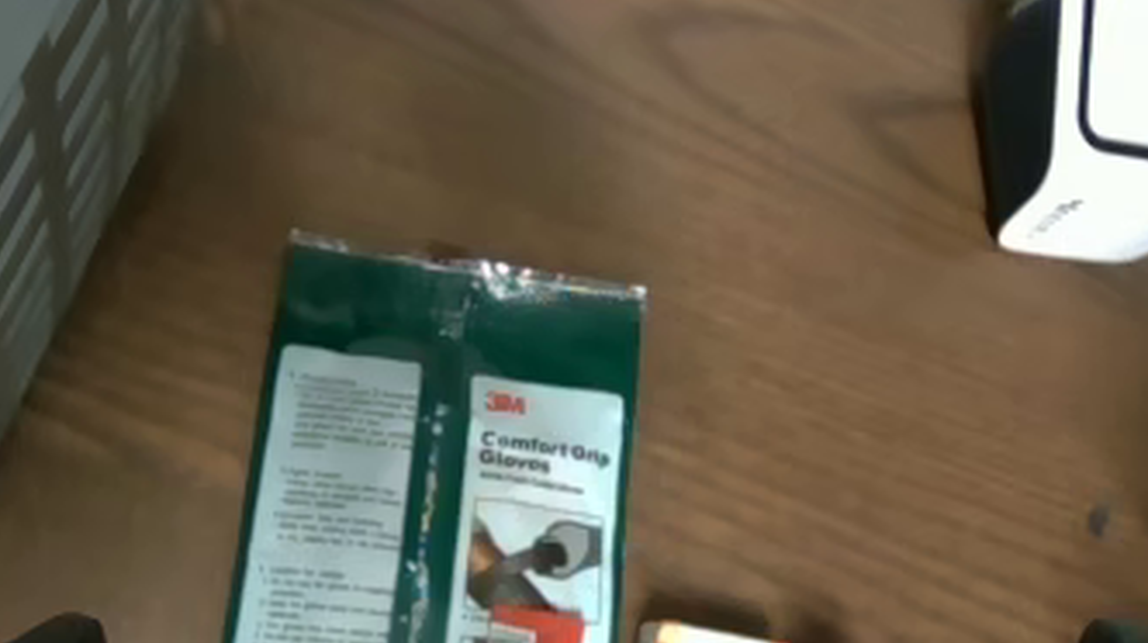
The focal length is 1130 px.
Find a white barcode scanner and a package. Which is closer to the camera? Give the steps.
White barcode scanner: at (1104, 88), depth ≈ 49.0 cm
Package: at (451, 378), depth ≈ 42.3 cm
Comparison: 42.3 < 49.0
Closer to the camera: package
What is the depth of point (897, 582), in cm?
45.6
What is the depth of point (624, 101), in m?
0.501
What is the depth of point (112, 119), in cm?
30.2
